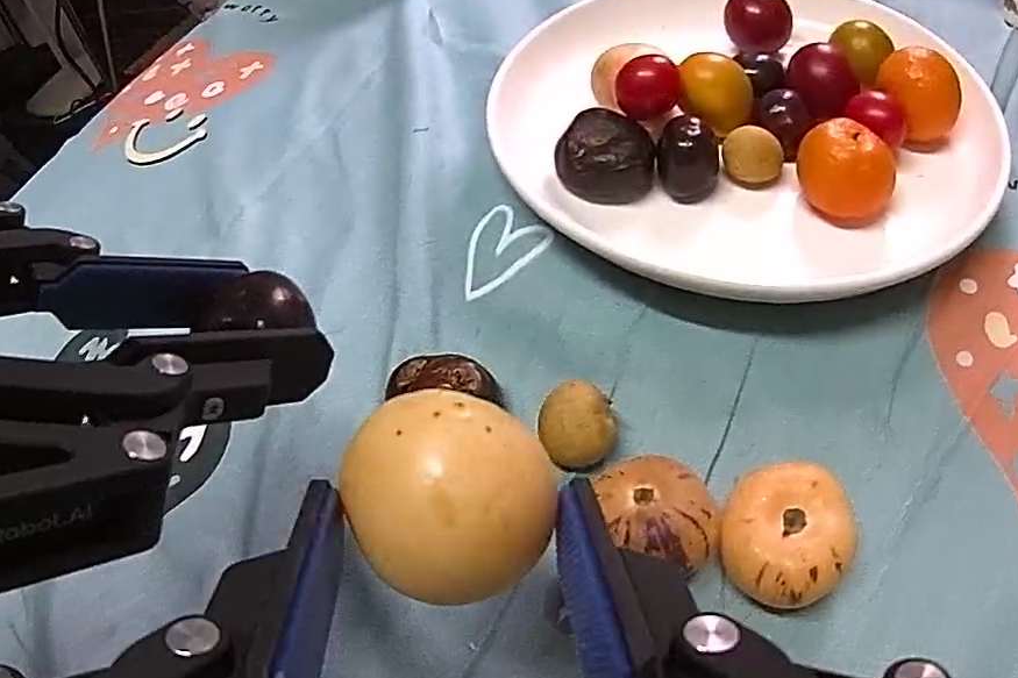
Q1. Checking: how far is the dark wrinkled fruit at pixel (603, 156) from my camera right now?
A1. 297 millimeters

Q2. depth of the white plate at pixel (745, 245)
A2. 278 millimeters

Q3. Looking at the smooth tan round fruit at pixel (448, 486), how wide is it?
A3. 36 millimeters

Q4. What's the 3D distance the smooth tan round fruit at pixel (448, 486) to the dark wrinkled fruit at pixel (603, 156)?
A4. 223 millimeters

Q5. Measure the width of the dark wrinkled fruit at pixel (603, 156) from the image.
A5. 43 millimeters

Q6. Estimate the true distance between the white plate at pixel (745, 245) and the small red fruit at pixel (648, 83).
A6. 84 millimeters

Q7. What's nearer the camera in this picture, the small red fruit at pixel (648, 83) or the smooth tan round fruit at pixel (448, 486)?
A7. The smooth tan round fruit

